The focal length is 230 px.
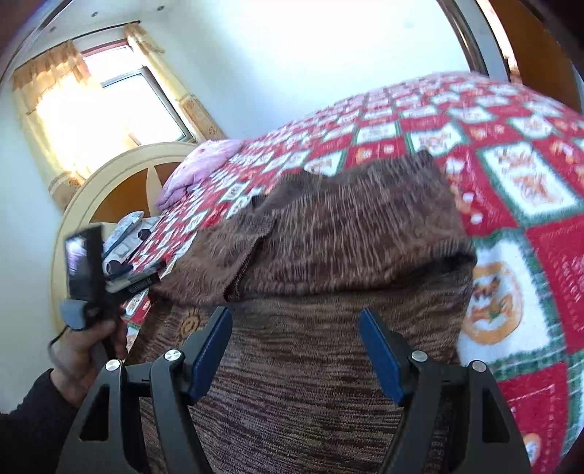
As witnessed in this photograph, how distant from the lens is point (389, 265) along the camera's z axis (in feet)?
0.41

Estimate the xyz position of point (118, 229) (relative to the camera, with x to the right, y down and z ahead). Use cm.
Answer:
(-83.2, -10.1, 82.0)

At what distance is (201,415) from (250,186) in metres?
0.48

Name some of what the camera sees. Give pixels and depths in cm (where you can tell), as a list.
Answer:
- round cream-and-wood headboard (120, 175): 104.2 cm
- sunlit window (146, 106)
- wide bed (511, 120)
- pink pillow (204, 164): 112.5 cm

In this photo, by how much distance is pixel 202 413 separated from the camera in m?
0.12

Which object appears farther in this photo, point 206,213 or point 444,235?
point 206,213

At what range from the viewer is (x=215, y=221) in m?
0.47

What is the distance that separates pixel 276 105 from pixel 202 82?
2.876 feet

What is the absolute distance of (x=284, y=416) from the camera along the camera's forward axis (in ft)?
0.33

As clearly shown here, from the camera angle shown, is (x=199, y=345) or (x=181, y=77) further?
(x=181, y=77)

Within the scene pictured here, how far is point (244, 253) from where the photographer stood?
8.94 inches

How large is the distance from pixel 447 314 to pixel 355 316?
0.179 feet

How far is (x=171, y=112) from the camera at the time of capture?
144.8 cm

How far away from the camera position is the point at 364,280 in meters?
0.13

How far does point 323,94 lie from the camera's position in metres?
1.65

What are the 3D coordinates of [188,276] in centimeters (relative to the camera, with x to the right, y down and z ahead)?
(-14.5, 3.5, 28.0)

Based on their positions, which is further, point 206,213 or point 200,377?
point 206,213

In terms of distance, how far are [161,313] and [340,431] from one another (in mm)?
281
